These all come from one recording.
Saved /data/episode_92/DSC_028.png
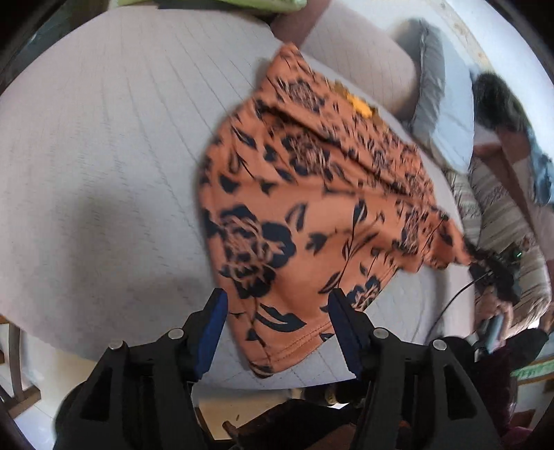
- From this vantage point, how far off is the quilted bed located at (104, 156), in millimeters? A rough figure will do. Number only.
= 123
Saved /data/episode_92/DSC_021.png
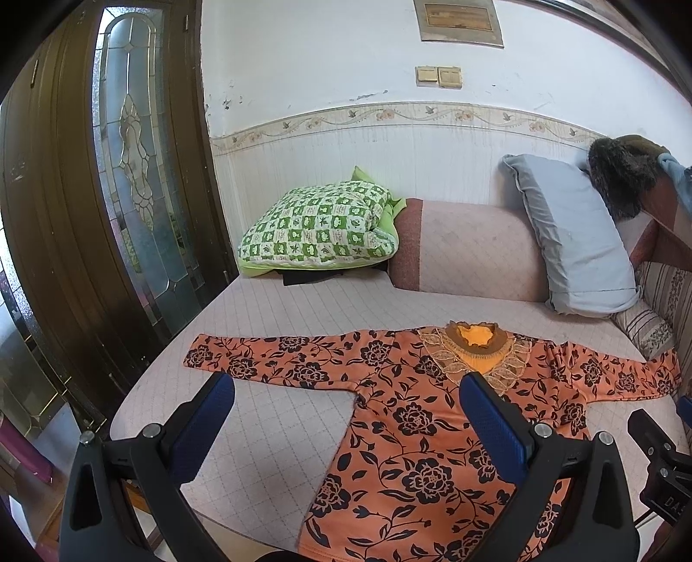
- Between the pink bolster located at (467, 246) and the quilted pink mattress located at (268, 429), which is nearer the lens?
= quilted pink mattress
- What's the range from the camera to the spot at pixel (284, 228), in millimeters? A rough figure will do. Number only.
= 750
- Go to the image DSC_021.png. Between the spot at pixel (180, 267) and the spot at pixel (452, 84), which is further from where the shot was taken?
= spot at pixel (180, 267)
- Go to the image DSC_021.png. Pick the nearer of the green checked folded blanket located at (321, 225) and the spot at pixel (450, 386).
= spot at pixel (450, 386)
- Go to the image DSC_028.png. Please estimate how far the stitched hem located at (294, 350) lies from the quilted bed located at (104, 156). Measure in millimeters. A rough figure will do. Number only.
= 225
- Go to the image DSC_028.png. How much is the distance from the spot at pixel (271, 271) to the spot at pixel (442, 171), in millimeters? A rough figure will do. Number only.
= 818
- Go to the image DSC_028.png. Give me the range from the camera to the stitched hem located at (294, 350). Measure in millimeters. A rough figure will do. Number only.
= 155
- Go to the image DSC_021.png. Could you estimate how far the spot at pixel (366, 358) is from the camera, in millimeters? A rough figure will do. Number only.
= 534
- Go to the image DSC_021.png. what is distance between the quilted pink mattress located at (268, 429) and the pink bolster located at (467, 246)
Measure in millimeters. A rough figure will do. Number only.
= 693
